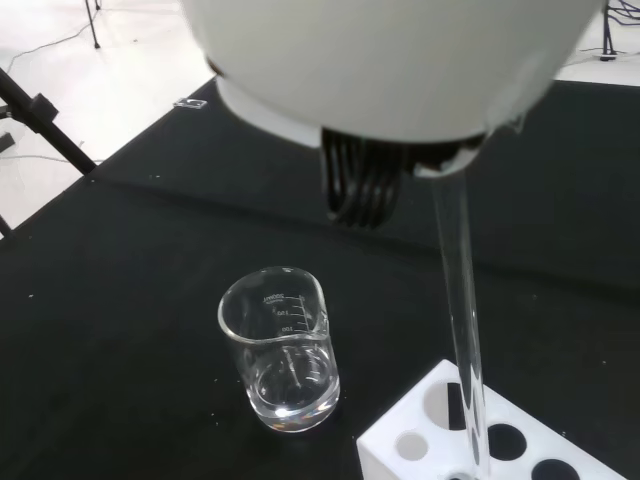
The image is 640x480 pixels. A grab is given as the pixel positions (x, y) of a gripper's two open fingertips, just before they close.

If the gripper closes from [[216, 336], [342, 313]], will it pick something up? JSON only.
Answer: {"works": true}

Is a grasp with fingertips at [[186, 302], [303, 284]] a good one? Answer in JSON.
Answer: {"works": false, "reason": "slips"}

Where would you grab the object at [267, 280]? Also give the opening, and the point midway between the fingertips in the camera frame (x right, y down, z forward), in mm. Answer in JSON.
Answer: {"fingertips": [[213, 352], [343, 312]], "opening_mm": 89, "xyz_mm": [-29, 61, 404]}

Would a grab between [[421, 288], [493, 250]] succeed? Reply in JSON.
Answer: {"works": true}

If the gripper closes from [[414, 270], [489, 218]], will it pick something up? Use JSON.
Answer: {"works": true}

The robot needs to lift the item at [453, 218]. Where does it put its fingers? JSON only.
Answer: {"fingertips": [[422, 271], [490, 268]]}

